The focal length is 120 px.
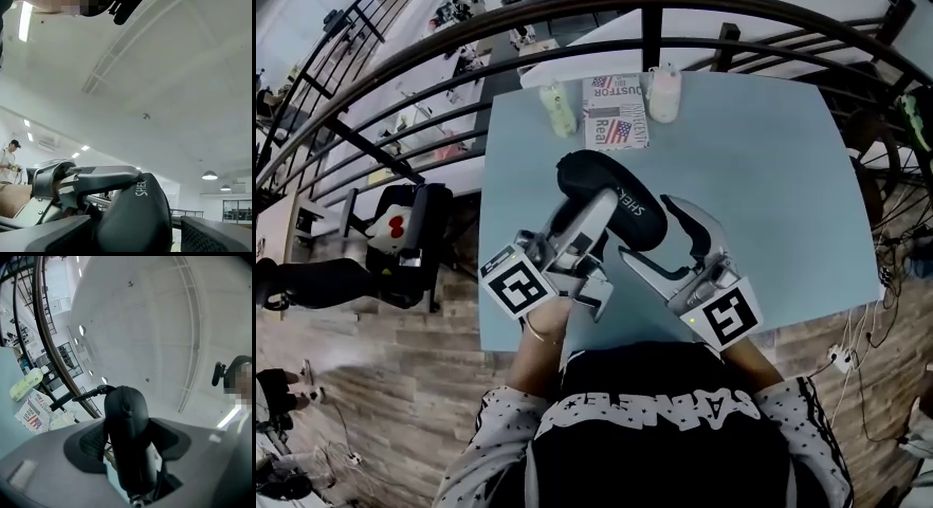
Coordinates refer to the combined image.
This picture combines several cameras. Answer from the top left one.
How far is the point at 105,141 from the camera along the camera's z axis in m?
3.487

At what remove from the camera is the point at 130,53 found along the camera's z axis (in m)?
2.475

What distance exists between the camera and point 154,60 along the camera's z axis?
8.142ft

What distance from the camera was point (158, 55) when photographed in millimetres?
2395

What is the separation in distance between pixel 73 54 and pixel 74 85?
90.9cm

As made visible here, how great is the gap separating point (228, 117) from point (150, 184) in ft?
13.260

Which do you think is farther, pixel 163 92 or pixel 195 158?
pixel 195 158

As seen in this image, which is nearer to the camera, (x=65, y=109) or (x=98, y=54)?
(x=98, y=54)

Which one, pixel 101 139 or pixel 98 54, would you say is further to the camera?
pixel 101 139

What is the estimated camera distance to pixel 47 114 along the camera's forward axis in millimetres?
2902

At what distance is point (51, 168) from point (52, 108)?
341.6 cm

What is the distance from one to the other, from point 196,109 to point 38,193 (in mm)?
3713

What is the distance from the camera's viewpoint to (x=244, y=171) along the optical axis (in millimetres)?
4002

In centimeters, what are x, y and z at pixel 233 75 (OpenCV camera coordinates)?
(227.6, -124.7, 212.2)

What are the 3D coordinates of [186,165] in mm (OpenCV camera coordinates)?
(2682, 1654, 4796)

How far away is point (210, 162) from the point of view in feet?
15.058

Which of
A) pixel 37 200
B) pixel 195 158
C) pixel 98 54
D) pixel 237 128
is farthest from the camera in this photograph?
pixel 195 158

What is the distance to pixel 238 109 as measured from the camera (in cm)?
264.8

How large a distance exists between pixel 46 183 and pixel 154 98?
3.378m

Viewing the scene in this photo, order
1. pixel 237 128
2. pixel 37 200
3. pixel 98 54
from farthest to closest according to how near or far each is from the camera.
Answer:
pixel 237 128 > pixel 98 54 > pixel 37 200

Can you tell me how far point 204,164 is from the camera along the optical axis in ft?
15.800

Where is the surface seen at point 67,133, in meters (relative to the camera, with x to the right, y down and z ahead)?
(-1.511, 0.143, 3.058)

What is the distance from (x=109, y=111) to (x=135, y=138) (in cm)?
118.6
